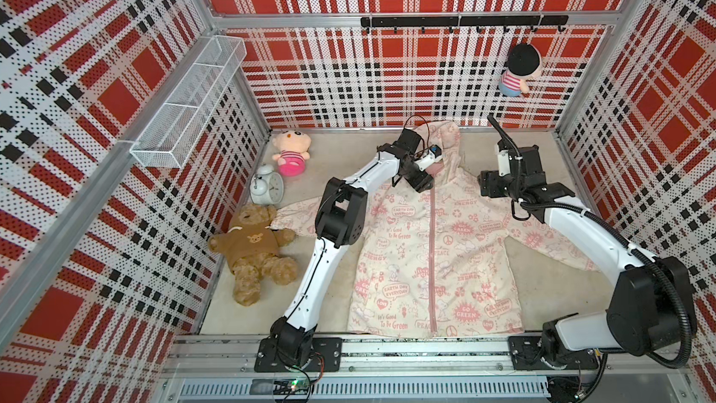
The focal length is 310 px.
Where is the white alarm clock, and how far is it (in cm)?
(268, 186), 94.4 cm
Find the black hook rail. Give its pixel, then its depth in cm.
(562, 21), 91.0 cm
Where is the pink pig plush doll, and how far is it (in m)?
(292, 154), 1.073 m
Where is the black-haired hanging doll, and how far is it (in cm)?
(524, 60), 94.2 cm
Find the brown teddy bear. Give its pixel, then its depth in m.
(250, 246), 0.851 m
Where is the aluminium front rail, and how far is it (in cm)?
(375, 369), 74.3 cm
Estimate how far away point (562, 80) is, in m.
1.104
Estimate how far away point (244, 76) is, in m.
1.072
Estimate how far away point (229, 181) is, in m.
1.033
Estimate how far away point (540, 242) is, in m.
0.910
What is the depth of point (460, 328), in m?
0.784
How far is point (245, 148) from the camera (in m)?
1.139
